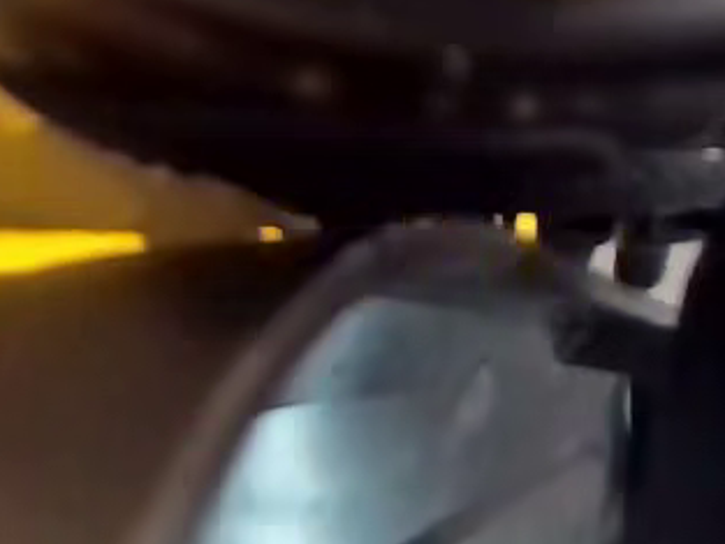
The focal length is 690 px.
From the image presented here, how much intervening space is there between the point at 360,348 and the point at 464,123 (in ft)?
0.080

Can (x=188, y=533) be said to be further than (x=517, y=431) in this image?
No

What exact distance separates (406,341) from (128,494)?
2.7 centimetres

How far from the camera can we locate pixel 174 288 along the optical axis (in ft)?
0.216

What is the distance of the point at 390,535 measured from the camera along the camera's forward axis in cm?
7.3

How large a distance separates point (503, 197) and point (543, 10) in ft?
0.075

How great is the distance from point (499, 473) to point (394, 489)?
0.016m

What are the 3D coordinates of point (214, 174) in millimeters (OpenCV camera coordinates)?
(-13, -9, 69)

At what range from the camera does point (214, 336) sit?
0.061 m

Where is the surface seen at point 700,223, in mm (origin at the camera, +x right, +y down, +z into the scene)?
(35, -5, 68)

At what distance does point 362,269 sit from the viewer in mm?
63

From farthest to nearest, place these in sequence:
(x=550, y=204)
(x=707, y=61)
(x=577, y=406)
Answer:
(x=577, y=406)
(x=550, y=204)
(x=707, y=61)

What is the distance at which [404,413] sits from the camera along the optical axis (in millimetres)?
71

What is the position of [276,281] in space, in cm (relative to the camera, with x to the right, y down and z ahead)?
(-0.7, 0.1, 6.3)

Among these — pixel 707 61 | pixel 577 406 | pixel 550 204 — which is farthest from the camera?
pixel 577 406

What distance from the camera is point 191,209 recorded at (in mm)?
85

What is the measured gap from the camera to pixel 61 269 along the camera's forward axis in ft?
0.239

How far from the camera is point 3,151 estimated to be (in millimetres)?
77

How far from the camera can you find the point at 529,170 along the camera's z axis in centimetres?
5.5

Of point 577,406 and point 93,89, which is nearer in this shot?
point 93,89

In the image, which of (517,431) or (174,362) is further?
(517,431)

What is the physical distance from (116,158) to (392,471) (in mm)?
43

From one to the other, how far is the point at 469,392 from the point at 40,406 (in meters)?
0.039
